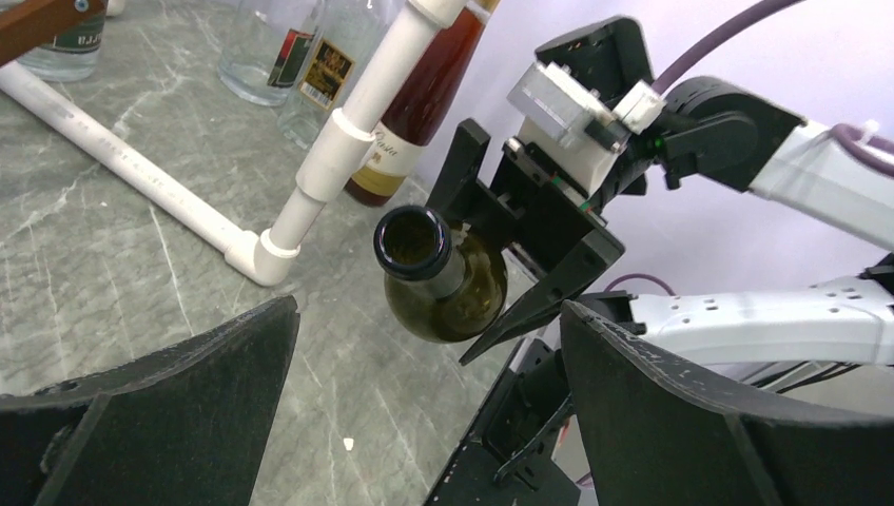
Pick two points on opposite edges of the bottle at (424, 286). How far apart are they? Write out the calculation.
Physical span ≈ 6.6 cm
Edges: (398, 319), (471, 228)
Apparent span = sqrt((471 - 398)^2 + (319 - 228)^2) = 117 px
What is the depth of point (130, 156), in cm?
37.4
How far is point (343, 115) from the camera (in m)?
0.30
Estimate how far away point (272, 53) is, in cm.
55.5
